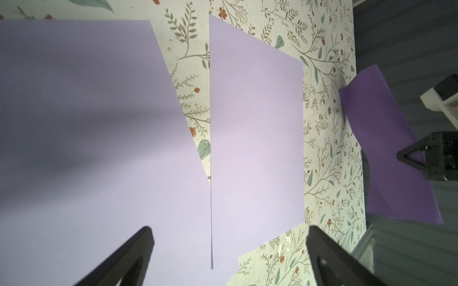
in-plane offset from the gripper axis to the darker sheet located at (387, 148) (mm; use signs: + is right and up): 321, -68
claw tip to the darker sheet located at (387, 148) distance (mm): 396
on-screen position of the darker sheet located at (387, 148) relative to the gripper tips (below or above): above
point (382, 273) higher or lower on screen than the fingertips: lower
